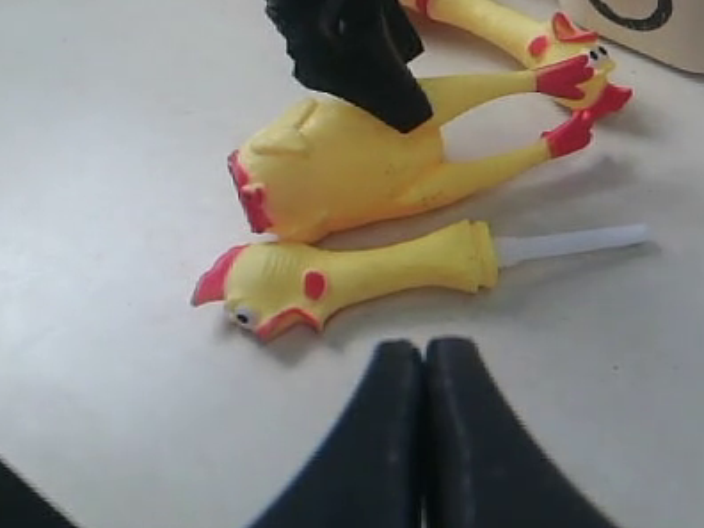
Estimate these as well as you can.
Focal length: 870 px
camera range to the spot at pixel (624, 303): 48.6 centimetres
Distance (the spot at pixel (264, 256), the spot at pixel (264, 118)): 14.3 centimetres
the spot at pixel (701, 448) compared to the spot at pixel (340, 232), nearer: the spot at pixel (701, 448)
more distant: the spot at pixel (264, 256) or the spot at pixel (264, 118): the spot at pixel (264, 118)
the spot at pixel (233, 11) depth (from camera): 67.0 centimetres
